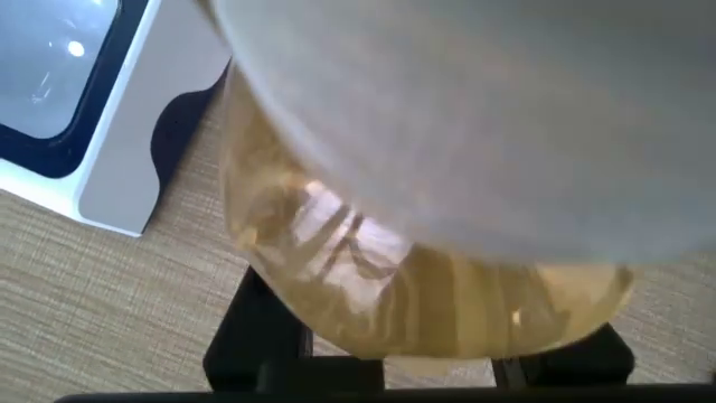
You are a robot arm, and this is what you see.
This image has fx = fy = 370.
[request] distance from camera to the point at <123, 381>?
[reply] 17.1 centimeters
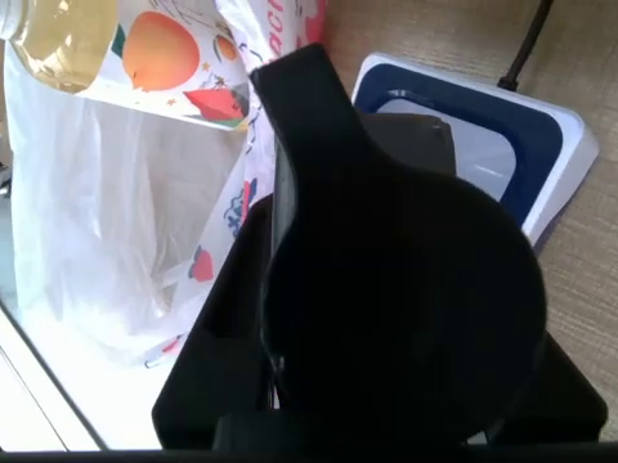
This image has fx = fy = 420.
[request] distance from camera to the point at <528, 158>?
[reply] 14.4 centimeters
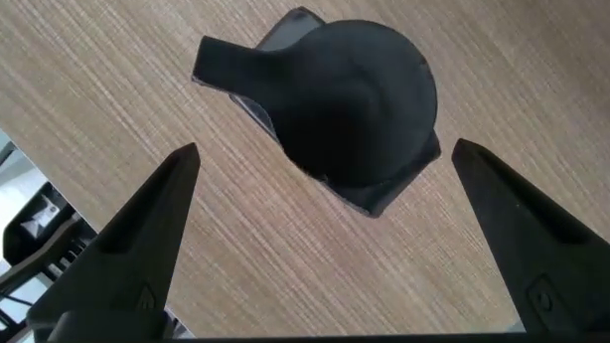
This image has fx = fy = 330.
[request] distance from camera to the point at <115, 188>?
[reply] 19.7 centimeters
